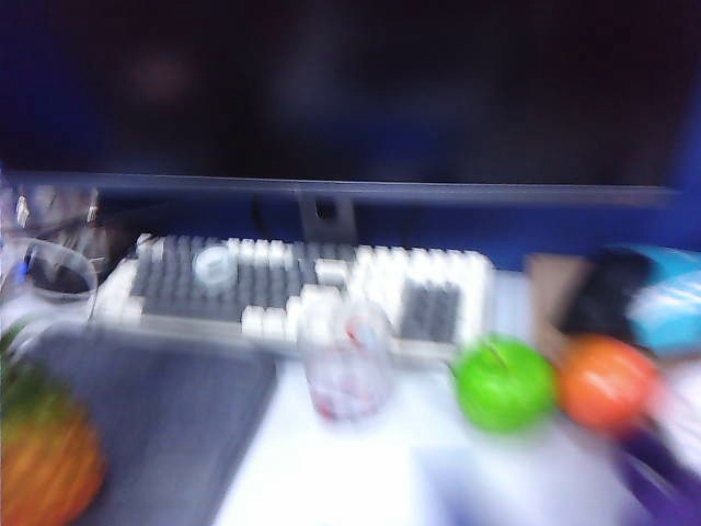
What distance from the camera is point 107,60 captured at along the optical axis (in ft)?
1.387

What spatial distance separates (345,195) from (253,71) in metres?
0.127

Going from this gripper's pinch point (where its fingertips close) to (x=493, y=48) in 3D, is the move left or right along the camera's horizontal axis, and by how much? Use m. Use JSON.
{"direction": "right", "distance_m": 0.105}

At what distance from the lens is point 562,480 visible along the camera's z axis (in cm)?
38.9

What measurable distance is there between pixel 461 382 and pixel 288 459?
16.0 centimetres

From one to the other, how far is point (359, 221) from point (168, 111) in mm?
253

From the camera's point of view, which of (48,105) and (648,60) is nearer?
(648,60)

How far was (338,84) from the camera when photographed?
1.287 ft

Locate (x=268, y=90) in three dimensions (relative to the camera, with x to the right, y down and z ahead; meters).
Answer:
(-0.072, -0.139, 0.407)

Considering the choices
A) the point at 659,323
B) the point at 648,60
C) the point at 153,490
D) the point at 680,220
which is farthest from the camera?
the point at 680,220

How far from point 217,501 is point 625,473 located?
0.310 m

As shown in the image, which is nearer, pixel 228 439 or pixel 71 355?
pixel 228 439

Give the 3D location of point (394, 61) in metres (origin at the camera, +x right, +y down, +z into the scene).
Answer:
(0.028, -0.149, 0.374)

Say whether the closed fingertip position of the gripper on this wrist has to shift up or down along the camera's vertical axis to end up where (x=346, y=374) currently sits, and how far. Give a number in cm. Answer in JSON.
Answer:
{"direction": "down", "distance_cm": 5.5}

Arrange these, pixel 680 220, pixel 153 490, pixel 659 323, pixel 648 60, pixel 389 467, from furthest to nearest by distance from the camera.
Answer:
pixel 680 220
pixel 659 323
pixel 389 467
pixel 648 60
pixel 153 490

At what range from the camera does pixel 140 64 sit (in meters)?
0.418

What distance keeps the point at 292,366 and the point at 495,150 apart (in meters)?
0.288

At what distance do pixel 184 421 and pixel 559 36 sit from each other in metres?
0.421

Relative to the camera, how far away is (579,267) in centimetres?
56.2

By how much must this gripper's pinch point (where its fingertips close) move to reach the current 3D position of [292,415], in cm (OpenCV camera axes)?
(-5.0, 10.5, 36.5)

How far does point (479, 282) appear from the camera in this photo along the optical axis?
20.37 inches

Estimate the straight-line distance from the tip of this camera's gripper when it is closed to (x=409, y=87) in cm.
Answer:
33.6

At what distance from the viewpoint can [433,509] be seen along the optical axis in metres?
0.378

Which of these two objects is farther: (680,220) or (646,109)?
(680,220)

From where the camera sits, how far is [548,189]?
40.4 centimetres

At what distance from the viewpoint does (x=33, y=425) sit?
0.319 metres

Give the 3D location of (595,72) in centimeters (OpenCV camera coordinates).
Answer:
(16.6, -13.1, 34.8)
